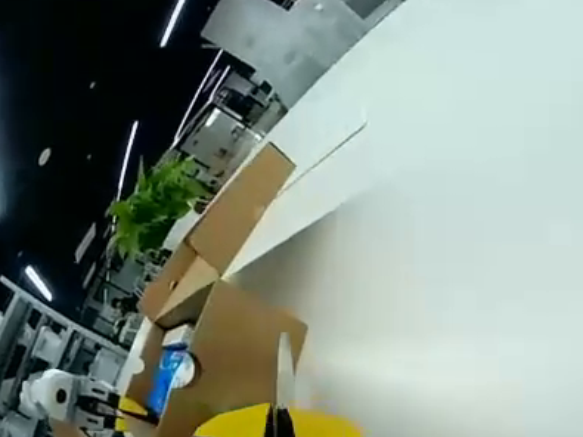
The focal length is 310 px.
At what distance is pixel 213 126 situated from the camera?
5.83m

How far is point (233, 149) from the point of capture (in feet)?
19.86

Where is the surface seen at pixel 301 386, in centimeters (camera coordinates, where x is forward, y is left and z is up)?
(21.2, -1.0, -12.6)

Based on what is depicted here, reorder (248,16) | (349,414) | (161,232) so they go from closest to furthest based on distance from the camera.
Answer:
(349,414) < (161,232) < (248,16)

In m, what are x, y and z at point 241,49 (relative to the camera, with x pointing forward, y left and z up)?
(5.291, 0.881, 3.289)

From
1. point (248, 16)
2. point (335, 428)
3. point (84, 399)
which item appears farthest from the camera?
point (248, 16)

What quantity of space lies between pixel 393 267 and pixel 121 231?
891 millimetres

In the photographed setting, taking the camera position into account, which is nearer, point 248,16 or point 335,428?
point 335,428

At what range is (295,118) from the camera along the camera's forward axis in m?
0.90

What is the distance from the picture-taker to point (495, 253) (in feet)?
0.48

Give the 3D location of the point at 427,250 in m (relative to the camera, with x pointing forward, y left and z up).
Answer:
(0.194, -0.091, -0.019)

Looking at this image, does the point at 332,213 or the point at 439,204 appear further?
the point at 332,213

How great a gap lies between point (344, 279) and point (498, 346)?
5.92 inches

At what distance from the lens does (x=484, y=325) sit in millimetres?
127

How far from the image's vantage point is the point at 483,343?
0.12 meters

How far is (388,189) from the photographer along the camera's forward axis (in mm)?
276

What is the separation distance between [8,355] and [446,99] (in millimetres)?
3180

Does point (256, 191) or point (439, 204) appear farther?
point (256, 191)

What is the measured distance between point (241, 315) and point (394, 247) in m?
0.13

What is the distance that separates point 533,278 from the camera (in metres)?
0.12

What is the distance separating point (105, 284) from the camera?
16.157ft

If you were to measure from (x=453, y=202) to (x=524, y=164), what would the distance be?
0.06 m

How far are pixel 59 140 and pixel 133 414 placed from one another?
374.5cm
